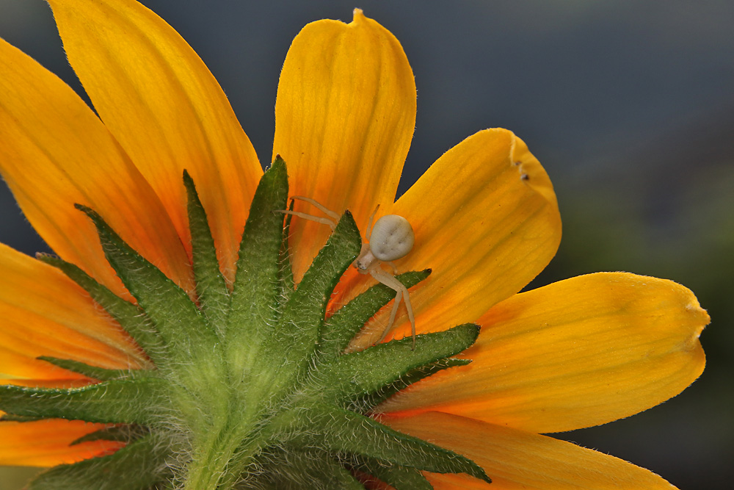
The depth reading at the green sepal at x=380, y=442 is 8.1 centimetres.
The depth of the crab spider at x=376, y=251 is 8.0 centimetres.
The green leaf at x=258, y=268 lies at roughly 8.3 centimetres from the camera.
